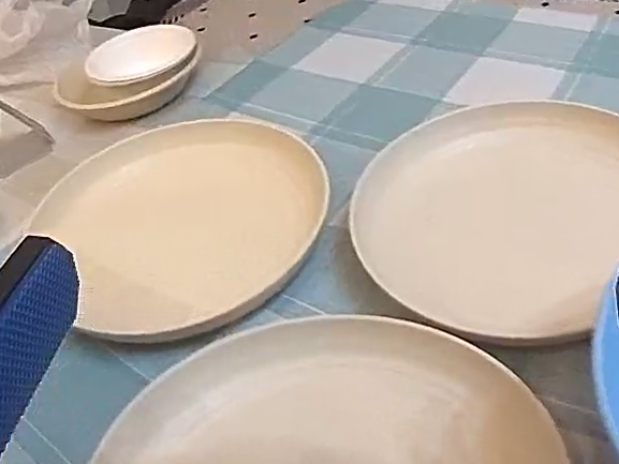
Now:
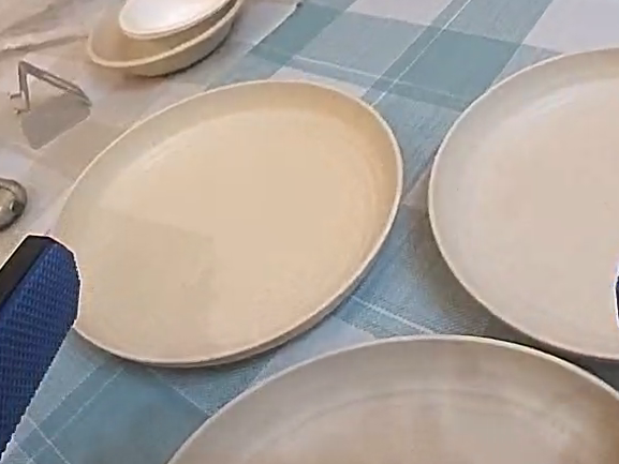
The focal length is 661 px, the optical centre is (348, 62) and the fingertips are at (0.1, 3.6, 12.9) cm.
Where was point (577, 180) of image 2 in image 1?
[479, 207]
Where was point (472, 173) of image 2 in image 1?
[389, 198]
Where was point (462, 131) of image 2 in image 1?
[382, 165]
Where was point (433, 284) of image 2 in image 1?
[352, 286]
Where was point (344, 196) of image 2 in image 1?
[279, 214]
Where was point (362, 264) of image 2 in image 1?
[291, 262]
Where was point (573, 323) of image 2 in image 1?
[470, 316]
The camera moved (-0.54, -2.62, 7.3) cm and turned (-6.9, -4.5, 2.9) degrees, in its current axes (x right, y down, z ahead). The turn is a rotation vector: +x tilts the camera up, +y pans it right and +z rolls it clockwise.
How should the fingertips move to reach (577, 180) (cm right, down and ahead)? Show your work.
Same point in image 1: (479, 207)
Lens distortion: significant, but it mostly cancels in the depth
With the camera's turn undone = (479, 207) rotated by (6.9, 4.5, -2.9) degrees = (536, 119)
Parallax in y = 119 - 180 = -61 px
Pixels from centre = 119 - 62 = 57 px
Depth = (focal length * move down - pixels from centre * move ahead) / parallax = (661 * (-2.62) - 57 * 7.3) / (-61) = (-1731.82 - 416.1) / (-61) = -2147.92 / (-61) = 35.2 cm
Right of the camera ≈ 12.9 cm
Down from the camera ≈ 6.7 cm
Offset = (right, down, depth) - fingertips = (12.9, 6.7, 35.2) - (0.1, 3.6, 12.9) = (12.8, 3.1, 22.3) cm
Between the fingers? no
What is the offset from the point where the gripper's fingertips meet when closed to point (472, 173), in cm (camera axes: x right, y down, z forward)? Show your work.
Same point in image 1: (389, 198)
Lens distortion: small
With the camera's turn undone = (389, 198) rotated by (6.9, 4.5, -2.9) degrees = (445, 114)
Parallax in y = 114 - 173 = -59 px
Pixels from centre = 114 - 62 = 52 px
Depth = (focal length * move down - pixels from centre * move ahead) / parallax = (661 * (-2.62) - 52 * 7.3) / (-59) = (-1731.82 - 379.6) / (-59) = -2111.42 / (-59) = 35.8 cm
Right of the camera ≈ 6.9 cm
Down from the camera ≈ 6.1 cm
Offset = (right, down, depth) - fingertips = (6.9, 6.1, 35.8) - (0.1, 3.6, 12.9) = (6.8, 2.5, 22.9) cm
Between the fingers? no
